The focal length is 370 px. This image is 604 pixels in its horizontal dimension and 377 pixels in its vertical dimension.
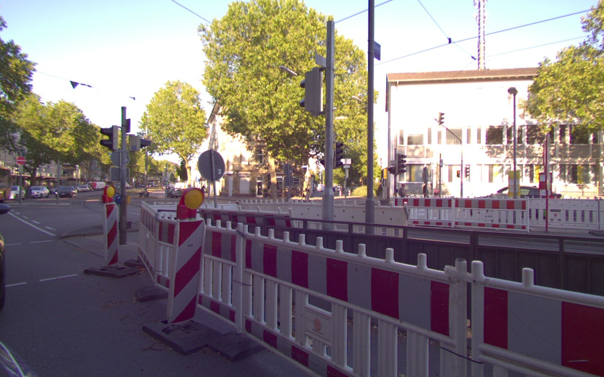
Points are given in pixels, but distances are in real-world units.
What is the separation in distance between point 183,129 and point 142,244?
164 feet

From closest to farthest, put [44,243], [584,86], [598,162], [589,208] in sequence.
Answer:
[44,243] → [589,208] → [584,86] → [598,162]

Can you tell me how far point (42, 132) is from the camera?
69781 millimetres

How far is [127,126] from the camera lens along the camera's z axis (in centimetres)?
913

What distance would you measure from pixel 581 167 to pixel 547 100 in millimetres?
12826

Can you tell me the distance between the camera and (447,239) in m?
10.7

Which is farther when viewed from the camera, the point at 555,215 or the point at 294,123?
the point at 294,123

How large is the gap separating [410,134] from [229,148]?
27670 mm

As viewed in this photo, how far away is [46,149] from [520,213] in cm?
7175

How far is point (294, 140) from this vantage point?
45.6 metres

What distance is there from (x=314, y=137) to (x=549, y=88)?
24489 mm

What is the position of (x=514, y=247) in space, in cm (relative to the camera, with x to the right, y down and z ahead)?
(529, 143, 914)

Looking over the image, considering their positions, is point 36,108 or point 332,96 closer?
point 332,96

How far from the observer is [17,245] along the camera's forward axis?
30.7 feet

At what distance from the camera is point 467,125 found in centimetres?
3640

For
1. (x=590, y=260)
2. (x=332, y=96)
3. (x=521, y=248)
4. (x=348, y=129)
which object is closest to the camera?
(x=332, y=96)

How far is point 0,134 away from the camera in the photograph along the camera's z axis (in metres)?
61.1

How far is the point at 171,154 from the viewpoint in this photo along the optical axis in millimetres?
64769

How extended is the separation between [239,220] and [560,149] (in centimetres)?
3890

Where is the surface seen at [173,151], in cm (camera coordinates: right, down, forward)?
(-2051, -575, 5916)

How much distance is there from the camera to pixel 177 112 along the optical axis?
58.4 meters

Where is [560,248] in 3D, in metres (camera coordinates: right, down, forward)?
(6.53, 1.47, 9.25)

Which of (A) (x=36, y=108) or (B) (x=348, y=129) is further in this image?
(A) (x=36, y=108)
